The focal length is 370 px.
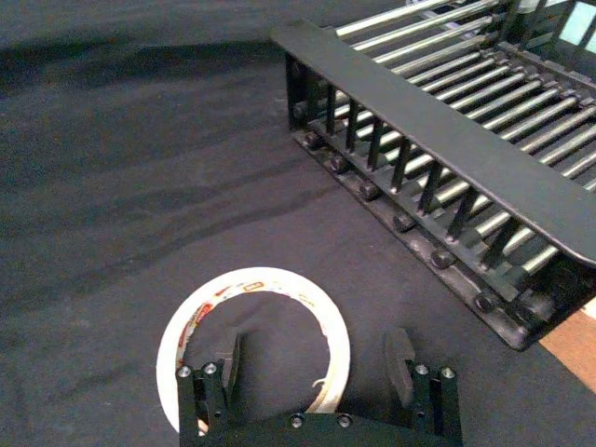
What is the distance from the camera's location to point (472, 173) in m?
0.14

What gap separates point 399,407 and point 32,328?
0.20 metres

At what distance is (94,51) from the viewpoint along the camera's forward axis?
0.41 metres

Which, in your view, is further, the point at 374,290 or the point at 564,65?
the point at 564,65

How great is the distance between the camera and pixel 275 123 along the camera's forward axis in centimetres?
31.1

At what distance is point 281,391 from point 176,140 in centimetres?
21.9

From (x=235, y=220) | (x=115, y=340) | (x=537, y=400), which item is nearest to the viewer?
(x=537, y=400)

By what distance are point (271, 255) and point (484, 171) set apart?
0.13 meters

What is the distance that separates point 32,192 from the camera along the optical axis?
10.62 inches

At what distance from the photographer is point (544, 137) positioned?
0.27m

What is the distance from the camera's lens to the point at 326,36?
218 mm

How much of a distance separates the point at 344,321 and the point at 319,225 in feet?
0.22

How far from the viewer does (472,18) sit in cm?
32.4

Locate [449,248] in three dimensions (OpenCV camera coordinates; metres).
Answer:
(0.081, 0.010, 0.198)

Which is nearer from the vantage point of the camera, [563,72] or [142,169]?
[142,169]

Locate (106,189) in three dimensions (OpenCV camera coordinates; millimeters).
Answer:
(-142, -29, 268)

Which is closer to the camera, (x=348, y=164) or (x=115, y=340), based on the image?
(x=115, y=340)

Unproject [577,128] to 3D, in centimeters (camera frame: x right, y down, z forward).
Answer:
(21.5, -7.8, 28.1)

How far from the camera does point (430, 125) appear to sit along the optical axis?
159 millimetres

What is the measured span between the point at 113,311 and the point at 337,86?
17.3 centimetres

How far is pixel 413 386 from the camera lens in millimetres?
149

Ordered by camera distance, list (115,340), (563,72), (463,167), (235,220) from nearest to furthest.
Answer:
(463,167), (115,340), (235,220), (563,72)

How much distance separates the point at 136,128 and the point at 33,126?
0.10 m
